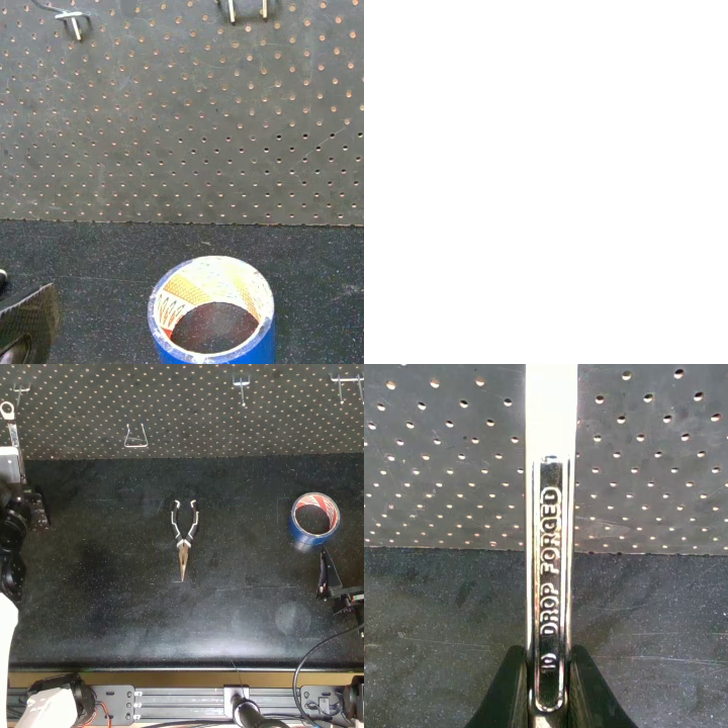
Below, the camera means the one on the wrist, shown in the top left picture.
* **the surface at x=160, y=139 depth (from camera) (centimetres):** 36.0
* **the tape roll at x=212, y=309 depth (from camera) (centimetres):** 28.1
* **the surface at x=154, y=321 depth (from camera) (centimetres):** 22.2
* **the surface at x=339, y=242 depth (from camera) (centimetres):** 32.2
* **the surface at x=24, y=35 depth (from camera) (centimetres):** 35.8
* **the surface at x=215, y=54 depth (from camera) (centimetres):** 30.5
